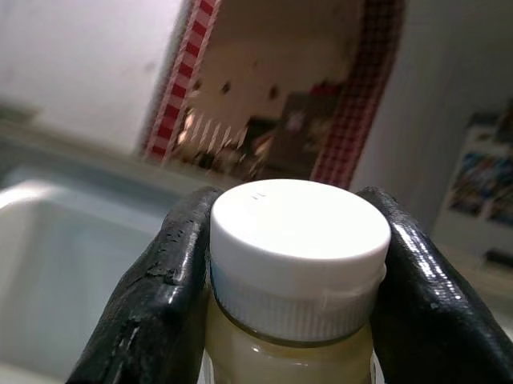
Prompt: Measured side to side, is the white round cap larger than 60 mm?
Response: no

Prompt: At what distance from the camera does the white round cap appear (millimetres)? Leave out the unit.
Response: 57

